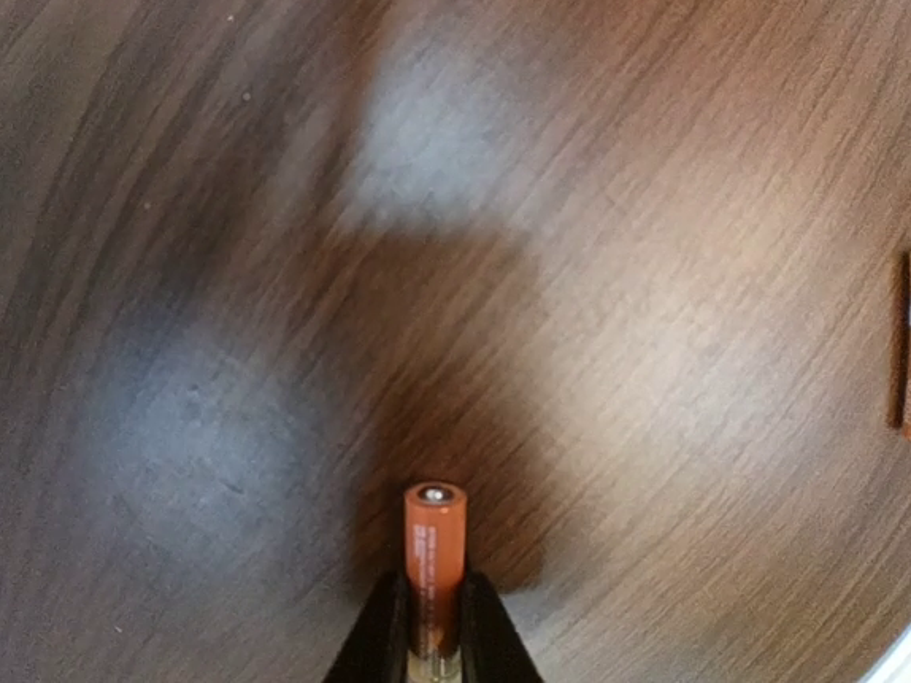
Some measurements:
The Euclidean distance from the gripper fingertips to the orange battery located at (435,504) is 1 inch.
